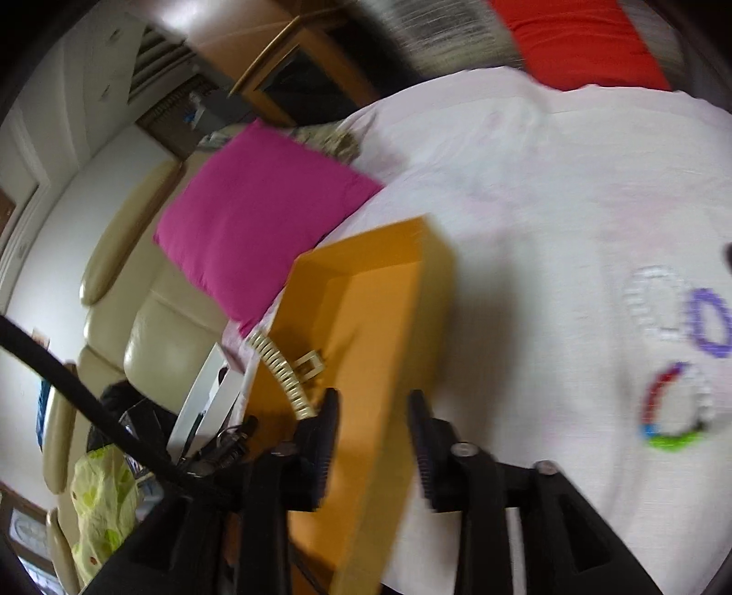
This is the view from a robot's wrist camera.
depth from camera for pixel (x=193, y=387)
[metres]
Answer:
0.499 metres.
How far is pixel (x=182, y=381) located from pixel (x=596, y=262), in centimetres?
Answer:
72.9 centimetres.
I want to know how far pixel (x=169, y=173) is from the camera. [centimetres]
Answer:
59.2 centimetres.
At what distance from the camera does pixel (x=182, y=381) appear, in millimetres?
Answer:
522 millimetres.
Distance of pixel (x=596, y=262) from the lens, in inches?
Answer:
6.9 inches.
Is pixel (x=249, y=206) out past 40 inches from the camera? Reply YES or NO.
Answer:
NO.
